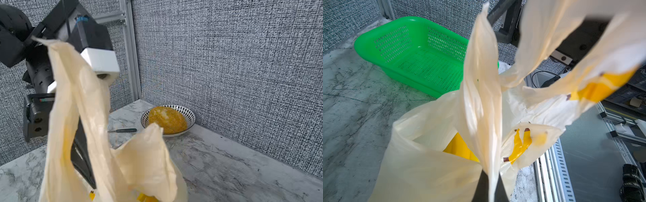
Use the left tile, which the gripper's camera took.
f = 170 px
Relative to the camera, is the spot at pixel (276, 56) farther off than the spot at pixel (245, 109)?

No.

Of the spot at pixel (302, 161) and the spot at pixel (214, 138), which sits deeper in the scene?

The spot at pixel (214, 138).

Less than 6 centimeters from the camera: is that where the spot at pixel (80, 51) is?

No.

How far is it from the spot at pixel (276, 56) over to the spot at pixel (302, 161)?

Approximately 26.7 centimeters.

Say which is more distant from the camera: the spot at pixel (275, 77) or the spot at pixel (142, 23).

The spot at pixel (142, 23).

